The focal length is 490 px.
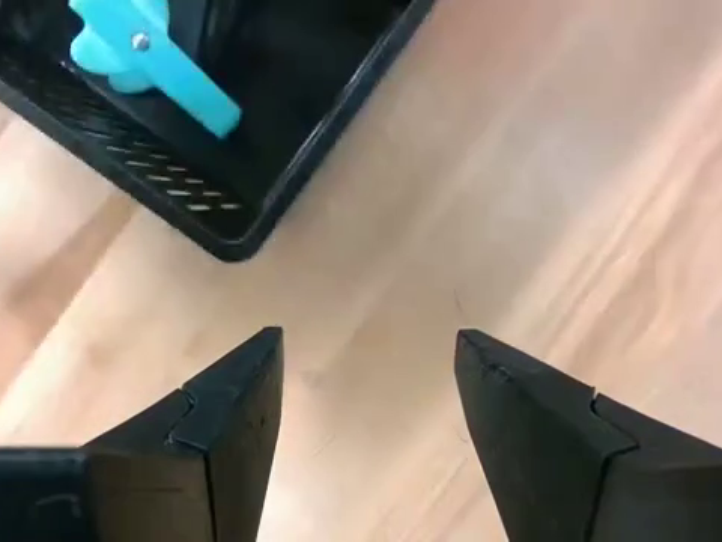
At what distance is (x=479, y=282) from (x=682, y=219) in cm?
6.8

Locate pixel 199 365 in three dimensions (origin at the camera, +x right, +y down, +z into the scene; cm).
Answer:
(-5.7, 3.3, 16.6)

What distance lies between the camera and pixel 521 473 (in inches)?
3.13

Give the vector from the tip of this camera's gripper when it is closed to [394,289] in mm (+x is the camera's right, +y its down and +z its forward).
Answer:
(9, -14, 56)

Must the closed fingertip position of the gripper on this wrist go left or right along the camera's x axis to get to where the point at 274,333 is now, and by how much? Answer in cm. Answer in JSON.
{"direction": "left", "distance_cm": 2.1}

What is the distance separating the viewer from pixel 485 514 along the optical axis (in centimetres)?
16.5

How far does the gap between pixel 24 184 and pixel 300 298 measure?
108 mm

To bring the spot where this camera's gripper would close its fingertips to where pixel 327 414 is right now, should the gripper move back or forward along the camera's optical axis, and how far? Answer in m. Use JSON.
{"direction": "forward", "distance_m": 0.056}

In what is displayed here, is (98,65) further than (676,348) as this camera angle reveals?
No

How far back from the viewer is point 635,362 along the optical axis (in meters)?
0.164

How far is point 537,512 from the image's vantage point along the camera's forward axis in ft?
0.246

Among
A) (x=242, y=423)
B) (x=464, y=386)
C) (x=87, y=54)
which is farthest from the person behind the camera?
(x=87, y=54)

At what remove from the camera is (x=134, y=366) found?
16.6 cm

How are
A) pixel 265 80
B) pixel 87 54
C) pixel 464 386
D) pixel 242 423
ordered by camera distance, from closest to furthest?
1. pixel 242 423
2. pixel 464 386
3. pixel 87 54
4. pixel 265 80

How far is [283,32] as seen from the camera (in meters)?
0.164

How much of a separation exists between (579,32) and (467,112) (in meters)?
0.044

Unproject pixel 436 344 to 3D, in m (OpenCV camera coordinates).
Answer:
(0.025, 0.024, 0.165)

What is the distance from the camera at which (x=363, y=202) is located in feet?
0.542

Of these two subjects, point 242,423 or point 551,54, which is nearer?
point 242,423

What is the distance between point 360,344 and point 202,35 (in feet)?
0.356

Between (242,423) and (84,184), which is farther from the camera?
(84,184)

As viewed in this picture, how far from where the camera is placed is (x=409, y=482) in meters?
0.165

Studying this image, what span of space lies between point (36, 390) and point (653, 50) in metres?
0.241

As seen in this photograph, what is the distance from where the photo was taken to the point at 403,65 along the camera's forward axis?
0.165 metres

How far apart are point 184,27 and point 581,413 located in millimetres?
141

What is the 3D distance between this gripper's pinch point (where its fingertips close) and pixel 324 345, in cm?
5.8

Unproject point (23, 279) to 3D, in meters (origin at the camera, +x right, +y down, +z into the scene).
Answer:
(-0.122, 0.003, 0.166)
